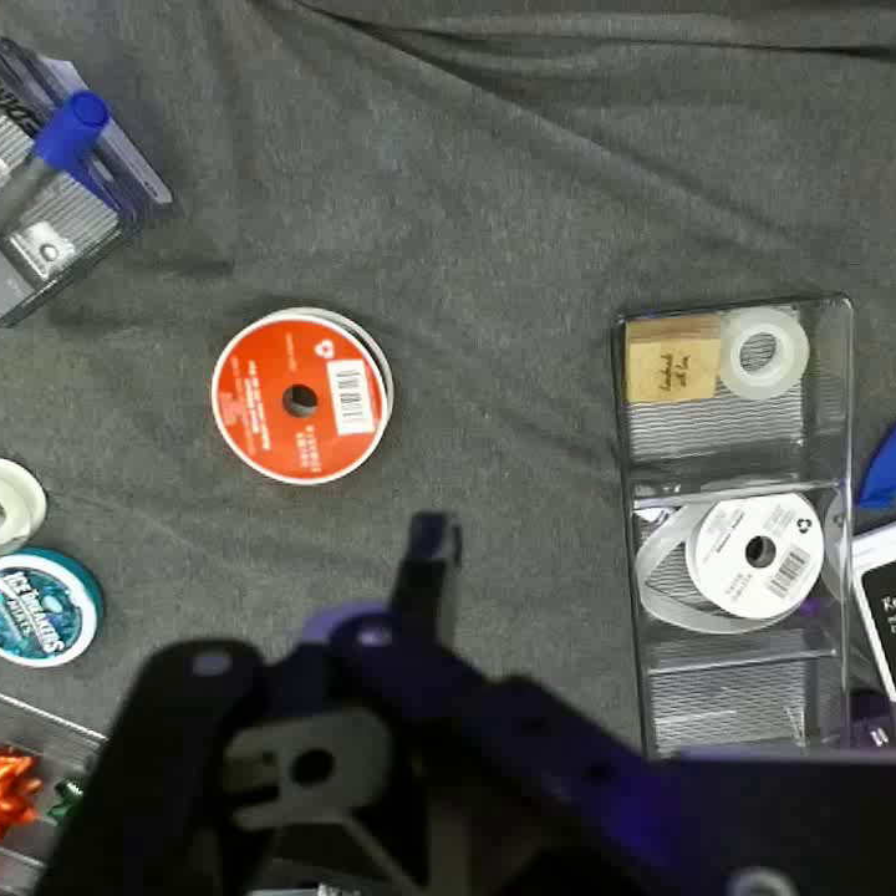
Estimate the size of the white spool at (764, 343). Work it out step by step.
Physical size ≈ 5.4 cm
Opposite edges: (764, 308), (764, 400)
Size in the image = 400 − 308 = 92 px
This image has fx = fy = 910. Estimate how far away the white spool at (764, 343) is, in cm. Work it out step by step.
Distance from the camera = focal length × physical size / size in the image = 910 × 5.4 / 92 = 53.4 cm
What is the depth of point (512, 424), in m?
0.550
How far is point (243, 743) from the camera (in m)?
0.101
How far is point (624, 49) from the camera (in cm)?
46.9
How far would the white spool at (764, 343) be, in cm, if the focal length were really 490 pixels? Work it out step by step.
Distance from the camera = focal length × physical size / size in the image = 490 × 5.4 / 92 = 28.8 cm
